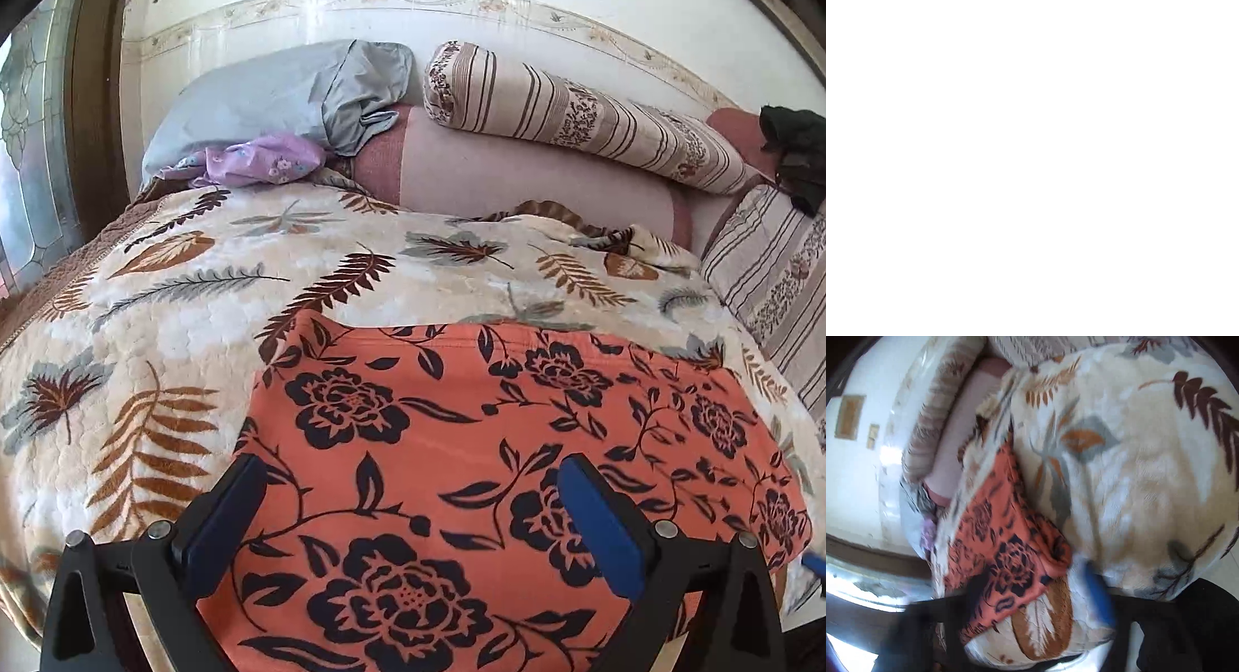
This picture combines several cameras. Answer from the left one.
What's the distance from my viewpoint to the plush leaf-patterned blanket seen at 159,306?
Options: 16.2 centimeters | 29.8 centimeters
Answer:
29.8 centimeters
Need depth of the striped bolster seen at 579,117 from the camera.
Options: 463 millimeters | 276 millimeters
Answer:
463 millimeters
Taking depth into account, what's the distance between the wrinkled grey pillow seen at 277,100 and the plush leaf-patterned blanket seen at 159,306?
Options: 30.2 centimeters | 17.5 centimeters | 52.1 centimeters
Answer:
52.1 centimeters
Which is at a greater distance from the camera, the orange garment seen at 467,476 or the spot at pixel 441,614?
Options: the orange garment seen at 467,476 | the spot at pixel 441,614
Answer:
the orange garment seen at 467,476
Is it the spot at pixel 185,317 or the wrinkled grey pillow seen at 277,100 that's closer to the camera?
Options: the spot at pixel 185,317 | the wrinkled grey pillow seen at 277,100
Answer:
the spot at pixel 185,317
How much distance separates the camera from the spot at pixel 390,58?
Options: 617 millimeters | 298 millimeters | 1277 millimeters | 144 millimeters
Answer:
617 millimeters
